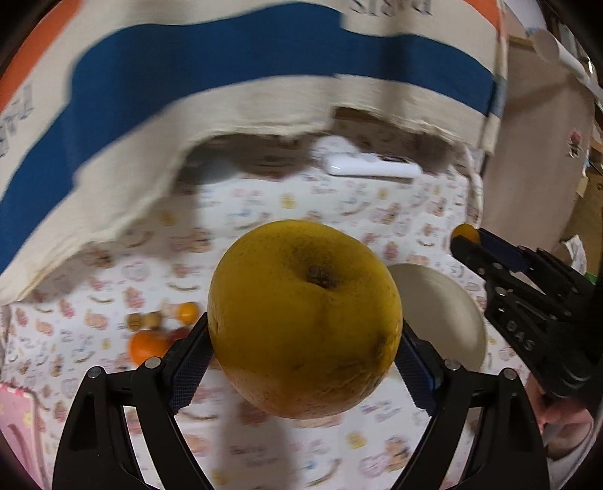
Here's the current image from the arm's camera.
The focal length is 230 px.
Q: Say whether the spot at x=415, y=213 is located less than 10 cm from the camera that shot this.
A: no
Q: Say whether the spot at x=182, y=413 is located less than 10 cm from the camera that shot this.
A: no
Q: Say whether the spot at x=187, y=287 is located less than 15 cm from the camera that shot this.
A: no
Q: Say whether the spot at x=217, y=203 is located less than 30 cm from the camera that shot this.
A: yes
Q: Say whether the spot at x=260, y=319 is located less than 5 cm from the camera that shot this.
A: no
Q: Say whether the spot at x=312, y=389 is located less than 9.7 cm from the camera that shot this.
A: yes
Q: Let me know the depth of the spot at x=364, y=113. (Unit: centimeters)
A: 35.6
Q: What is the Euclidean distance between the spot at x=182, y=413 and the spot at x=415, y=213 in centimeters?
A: 41.9
